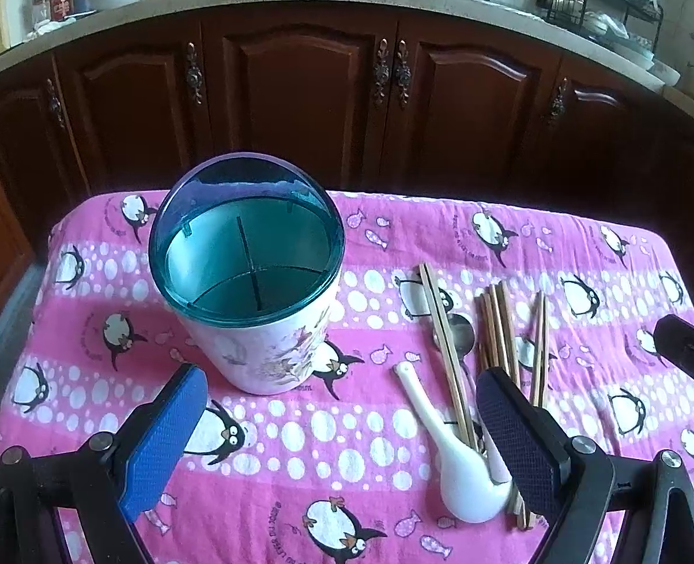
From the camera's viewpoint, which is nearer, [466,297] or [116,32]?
[466,297]

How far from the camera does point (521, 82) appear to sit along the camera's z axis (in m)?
0.653

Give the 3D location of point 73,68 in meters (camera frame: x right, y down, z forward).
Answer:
(-0.635, -0.496, 0.527)

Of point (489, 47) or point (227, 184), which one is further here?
point (489, 47)

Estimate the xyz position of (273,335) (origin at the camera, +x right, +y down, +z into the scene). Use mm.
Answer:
(-39, 29, 187)

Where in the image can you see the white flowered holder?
(254, 299)

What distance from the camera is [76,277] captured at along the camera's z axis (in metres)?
0.301

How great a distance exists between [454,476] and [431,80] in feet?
2.398

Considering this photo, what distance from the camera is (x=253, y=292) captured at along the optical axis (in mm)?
217

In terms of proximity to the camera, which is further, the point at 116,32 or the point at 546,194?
the point at 546,194

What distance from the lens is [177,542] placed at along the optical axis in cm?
17.1

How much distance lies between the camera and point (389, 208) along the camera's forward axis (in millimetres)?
352

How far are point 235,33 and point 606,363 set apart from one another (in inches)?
31.87

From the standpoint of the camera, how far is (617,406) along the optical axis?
0.840 feet

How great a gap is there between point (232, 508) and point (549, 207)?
41.37 inches

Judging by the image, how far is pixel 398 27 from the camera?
57.5cm

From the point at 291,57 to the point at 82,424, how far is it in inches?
27.84

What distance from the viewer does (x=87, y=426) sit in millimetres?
214
